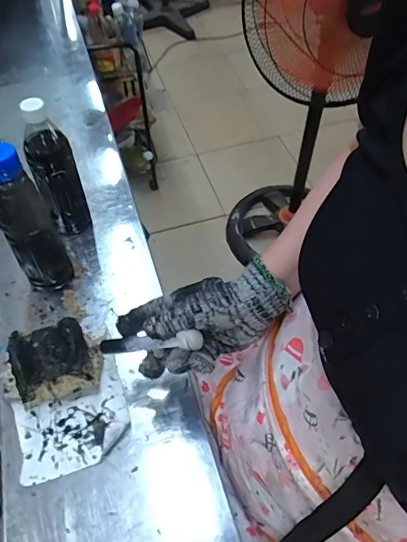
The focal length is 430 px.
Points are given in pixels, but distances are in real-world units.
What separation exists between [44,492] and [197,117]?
1.733 meters

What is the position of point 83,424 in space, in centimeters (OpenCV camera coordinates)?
(-14.1, 18.0, 50.4)

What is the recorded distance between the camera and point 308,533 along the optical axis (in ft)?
1.220

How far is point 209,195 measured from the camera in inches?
72.33

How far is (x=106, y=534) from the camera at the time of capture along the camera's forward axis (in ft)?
1.444

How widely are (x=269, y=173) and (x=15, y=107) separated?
48.44 inches

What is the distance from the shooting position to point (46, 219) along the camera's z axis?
553 millimetres

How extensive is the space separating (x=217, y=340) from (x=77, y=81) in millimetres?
785

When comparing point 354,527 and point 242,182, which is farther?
point 242,182

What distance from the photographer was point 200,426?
1.671 feet

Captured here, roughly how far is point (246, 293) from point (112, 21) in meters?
1.202

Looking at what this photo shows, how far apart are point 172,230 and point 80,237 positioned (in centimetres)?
94.8

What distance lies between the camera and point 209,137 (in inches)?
75.21

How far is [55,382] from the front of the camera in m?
0.479

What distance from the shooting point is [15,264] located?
632mm

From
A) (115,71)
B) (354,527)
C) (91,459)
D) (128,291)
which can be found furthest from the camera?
(115,71)

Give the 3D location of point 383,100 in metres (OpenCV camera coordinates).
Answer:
(0.115, -0.109, 0.275)

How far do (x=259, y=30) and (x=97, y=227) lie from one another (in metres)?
0.571

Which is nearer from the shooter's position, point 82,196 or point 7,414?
point 7,414

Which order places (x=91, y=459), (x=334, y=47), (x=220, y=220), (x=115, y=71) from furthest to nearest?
(x=220, y=220) > (x=115, y=71) > (x=334, y=47) > (x=91, y=459)

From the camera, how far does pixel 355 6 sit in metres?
0.808

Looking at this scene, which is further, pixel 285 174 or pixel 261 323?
pixel 285 174

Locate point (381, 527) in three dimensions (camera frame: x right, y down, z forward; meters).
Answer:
(0.136, 0.196, 0.329)
